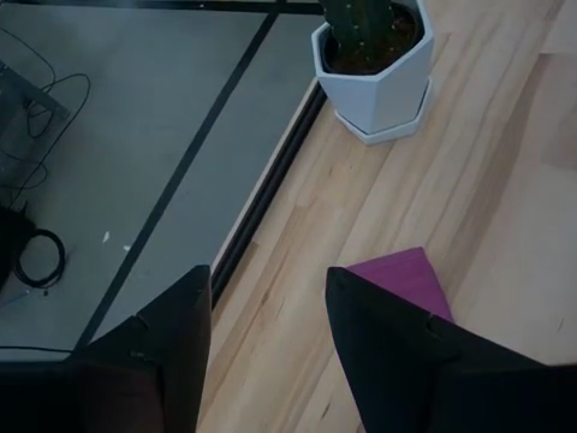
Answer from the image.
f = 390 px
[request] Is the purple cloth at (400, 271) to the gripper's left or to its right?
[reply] Right
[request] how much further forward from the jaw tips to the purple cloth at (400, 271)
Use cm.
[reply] 31.8 cm
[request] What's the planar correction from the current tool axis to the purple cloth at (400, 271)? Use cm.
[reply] Right: 18.8 cm / down: 15.9 cm
